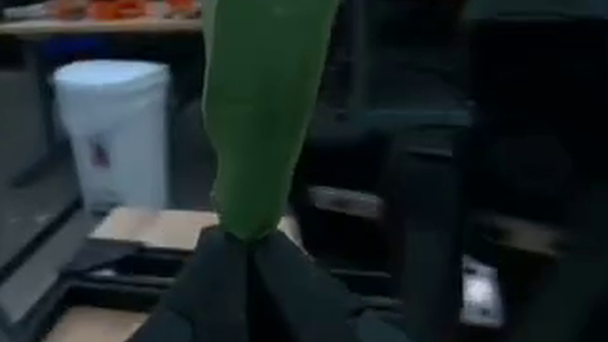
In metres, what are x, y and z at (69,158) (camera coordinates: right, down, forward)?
(-1.169, -0.060, 2.921)

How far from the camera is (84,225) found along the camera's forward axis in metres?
2.323

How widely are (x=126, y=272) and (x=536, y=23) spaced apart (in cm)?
40.6

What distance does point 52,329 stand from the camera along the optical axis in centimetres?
46.3

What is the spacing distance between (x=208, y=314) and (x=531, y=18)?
16.3cm

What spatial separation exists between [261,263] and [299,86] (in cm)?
2.7

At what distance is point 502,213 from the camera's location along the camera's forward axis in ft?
0.728

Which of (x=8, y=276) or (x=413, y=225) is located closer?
(x=413, y=225)

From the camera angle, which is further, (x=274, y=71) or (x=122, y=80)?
(x=122, y=80)

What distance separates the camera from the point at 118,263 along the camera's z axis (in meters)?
0.517

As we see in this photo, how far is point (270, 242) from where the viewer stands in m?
0.098

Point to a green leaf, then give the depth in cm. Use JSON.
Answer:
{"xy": [246, 228], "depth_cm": 10.3}

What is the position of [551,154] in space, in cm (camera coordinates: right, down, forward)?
(8.0, -0.6, 21.8)

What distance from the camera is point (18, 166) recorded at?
284.3 cm

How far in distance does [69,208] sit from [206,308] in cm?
257.6

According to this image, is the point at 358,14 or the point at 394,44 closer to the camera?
the point at 358,14

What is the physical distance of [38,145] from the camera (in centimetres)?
307.8

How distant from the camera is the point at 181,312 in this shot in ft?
0.234
